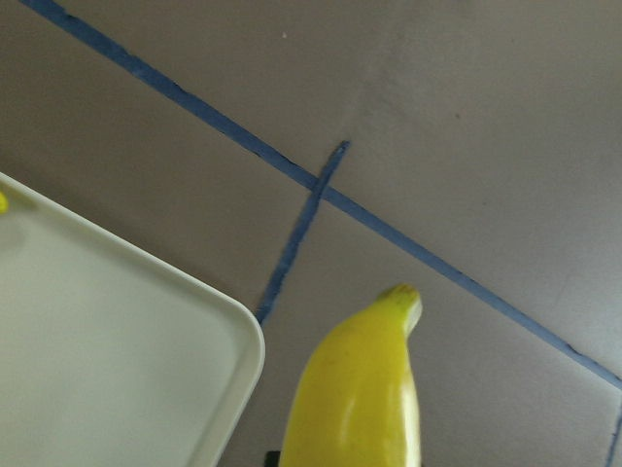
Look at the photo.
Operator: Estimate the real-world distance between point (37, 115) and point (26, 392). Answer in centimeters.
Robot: about 14.0 cm
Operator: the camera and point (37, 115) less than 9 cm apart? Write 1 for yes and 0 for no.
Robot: 0
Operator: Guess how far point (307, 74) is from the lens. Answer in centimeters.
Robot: about 29.5 cm
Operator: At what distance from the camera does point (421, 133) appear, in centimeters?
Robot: about 33.8 cm
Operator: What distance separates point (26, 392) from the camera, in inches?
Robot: about 8.9 in
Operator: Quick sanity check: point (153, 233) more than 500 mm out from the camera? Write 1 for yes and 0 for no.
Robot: 0
